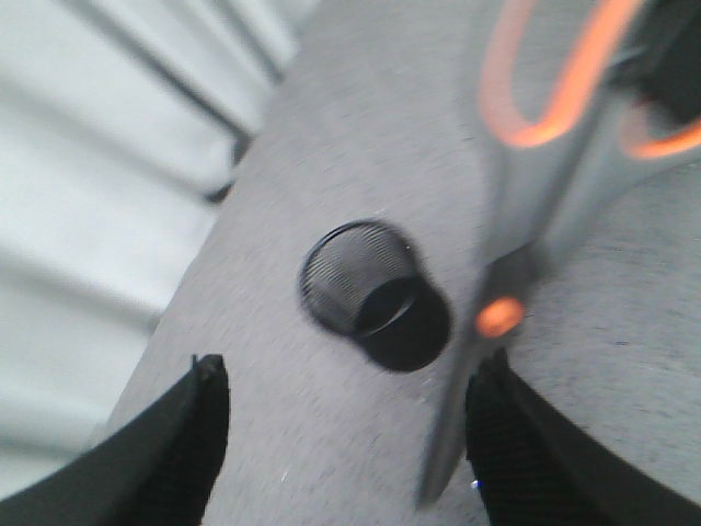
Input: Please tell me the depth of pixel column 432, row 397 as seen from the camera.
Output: 0.400 m
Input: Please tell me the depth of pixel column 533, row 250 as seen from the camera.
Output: 0.165 m
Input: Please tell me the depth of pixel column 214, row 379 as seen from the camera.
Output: 0.098 m
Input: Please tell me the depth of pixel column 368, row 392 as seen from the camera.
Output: 0.421 m
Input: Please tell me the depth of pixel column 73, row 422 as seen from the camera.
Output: 0.494 m
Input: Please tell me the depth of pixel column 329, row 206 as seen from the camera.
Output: 0.530 m
